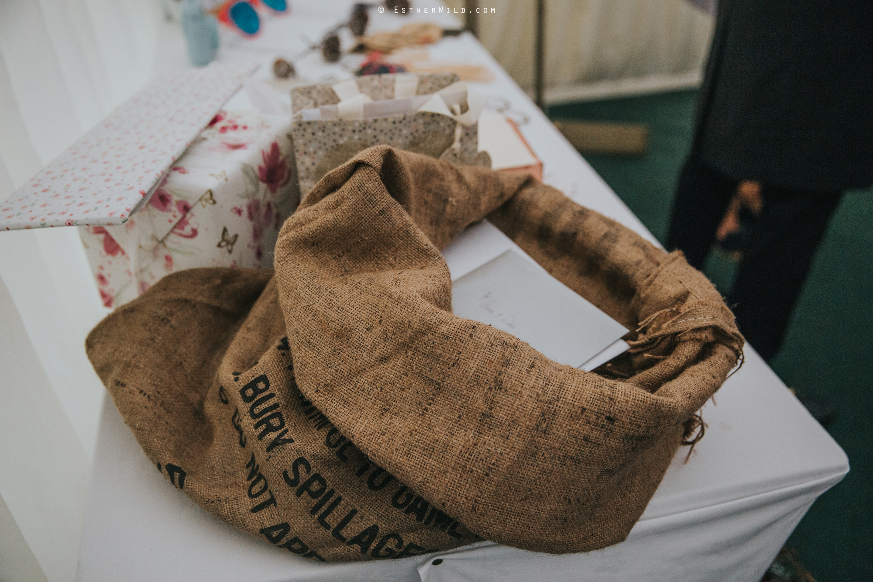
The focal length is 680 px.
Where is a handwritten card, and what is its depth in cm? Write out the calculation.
Pixel: (537, 310)
Edges: (463, 275), (622, 350)
Apparent size = √((622 - 463)² + (350 - 275)²) = 176 px
Actual size ≈ 17.5 cm
Depth = focal length × actual size / apparent size = 680 × 17.5 / 176 = 67.6 cm
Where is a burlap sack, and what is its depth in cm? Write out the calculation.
Pixel: (412, 377)
Edges: (103, 377), (731, 367)
Apparent size = √((731 - 103)² + (377 - 367)²) = 628 px
Actual size ≈ 52.9 cm
Depth = focal length × actual size / apparent size = 680 × 52.9 / 628 = 57.3 cm
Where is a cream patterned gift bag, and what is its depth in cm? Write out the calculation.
Pixel: (383, 121)
Edges: (290, 129), (481, 110)
Apparent size = √((481 - 290)² + (129 - 110)²) = 192 px
Actual size ≈ 21.1 cm
Depth = focal length × actual size / apparent size = 680 × 21.1 / 192 = 74.7 cm
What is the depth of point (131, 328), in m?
0.66
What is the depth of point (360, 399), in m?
0.54
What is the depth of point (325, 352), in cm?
55.7
